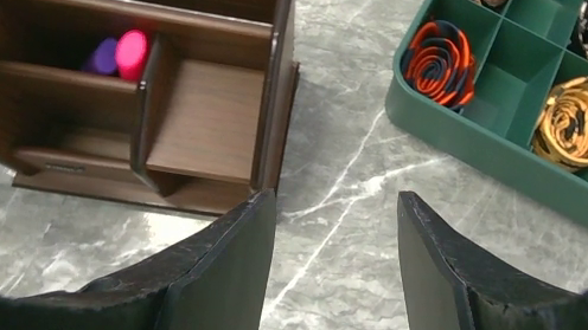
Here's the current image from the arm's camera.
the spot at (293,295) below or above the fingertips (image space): below
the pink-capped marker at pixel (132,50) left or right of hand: left
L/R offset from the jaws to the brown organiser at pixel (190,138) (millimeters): left by 100
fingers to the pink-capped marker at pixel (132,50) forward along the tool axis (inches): 5.6
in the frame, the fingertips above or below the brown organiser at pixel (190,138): below
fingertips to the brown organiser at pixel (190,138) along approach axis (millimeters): 115
